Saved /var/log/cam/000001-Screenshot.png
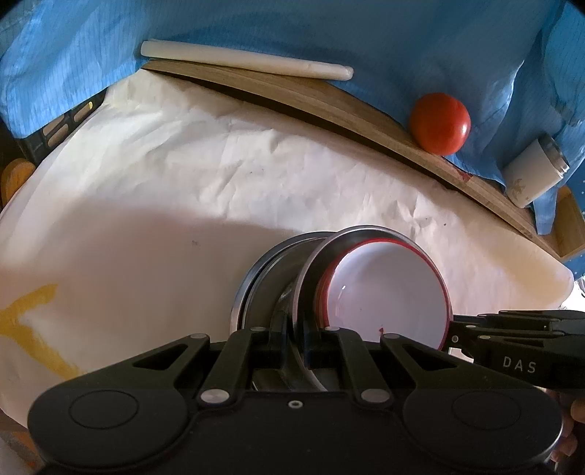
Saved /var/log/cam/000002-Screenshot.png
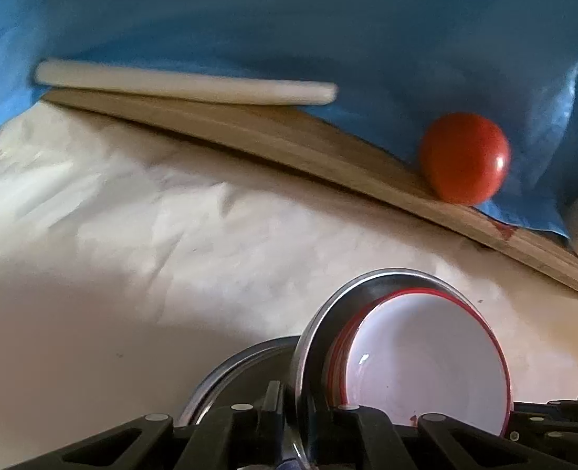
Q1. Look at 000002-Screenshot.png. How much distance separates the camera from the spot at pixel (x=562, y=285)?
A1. I'd estimate 31.7 centimeters.

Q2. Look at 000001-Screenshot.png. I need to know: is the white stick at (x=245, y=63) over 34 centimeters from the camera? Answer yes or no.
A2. no

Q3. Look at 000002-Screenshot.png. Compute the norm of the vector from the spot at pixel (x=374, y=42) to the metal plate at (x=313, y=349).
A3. Around 24.5 centimeters, point to point.

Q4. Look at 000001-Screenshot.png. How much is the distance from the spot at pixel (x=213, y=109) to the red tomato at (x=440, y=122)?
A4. ~26.1 centimeters

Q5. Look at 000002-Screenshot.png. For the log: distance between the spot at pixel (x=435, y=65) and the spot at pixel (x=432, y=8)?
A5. approx 4.8 centimeters

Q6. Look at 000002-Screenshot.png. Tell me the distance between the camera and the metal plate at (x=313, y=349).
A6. About 15.1 centimeters from the camera.

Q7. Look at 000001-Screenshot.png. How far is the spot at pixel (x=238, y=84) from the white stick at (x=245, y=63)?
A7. Close to 2.6 centimeters.

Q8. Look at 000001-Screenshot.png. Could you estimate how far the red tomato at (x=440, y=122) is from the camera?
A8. I'd say 23.0 centimeters.

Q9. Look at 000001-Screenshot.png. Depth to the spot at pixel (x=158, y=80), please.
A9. The depth is 25.1 centimeters.

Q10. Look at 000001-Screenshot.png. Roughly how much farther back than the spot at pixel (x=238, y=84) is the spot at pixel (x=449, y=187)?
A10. That's about 7.9 centimeters.

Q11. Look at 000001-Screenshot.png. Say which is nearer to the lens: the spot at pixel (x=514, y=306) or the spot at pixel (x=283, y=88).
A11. Closer: the spot at pixel (x=283, y=88)

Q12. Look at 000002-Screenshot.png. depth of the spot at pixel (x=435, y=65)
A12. The depth is 27.2 centimeters.

